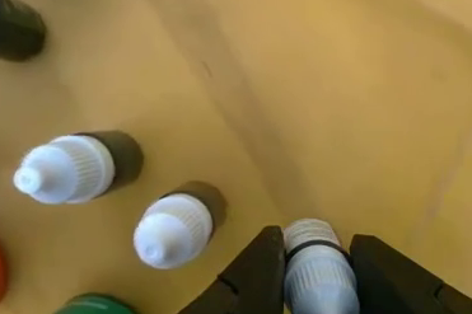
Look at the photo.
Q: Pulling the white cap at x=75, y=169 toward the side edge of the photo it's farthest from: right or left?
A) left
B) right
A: B
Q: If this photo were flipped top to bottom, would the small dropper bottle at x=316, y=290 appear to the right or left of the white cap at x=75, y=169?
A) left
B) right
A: B
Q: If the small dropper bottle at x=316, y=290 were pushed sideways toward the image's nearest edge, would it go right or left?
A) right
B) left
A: A
